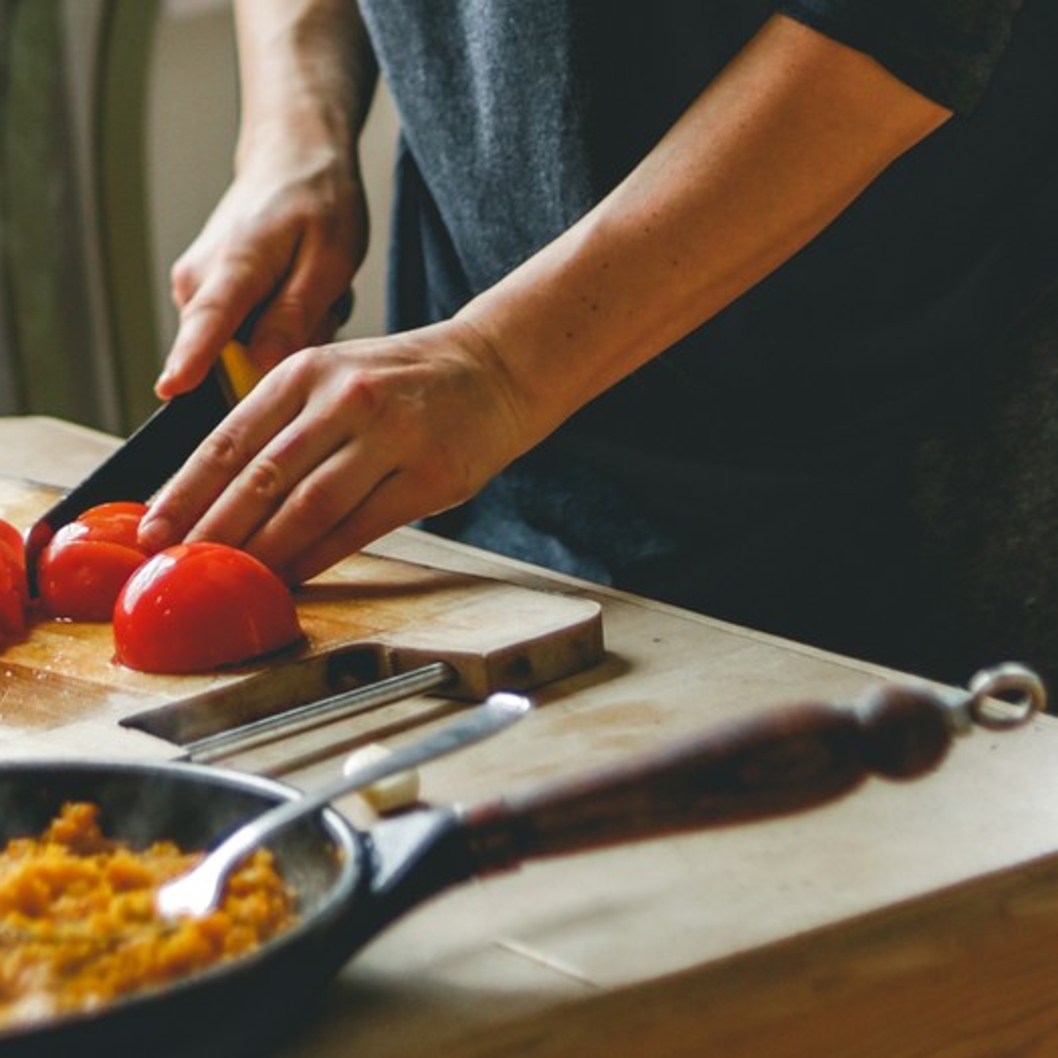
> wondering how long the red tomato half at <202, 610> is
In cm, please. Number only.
6.7
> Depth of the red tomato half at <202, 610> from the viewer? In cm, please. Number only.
127.5
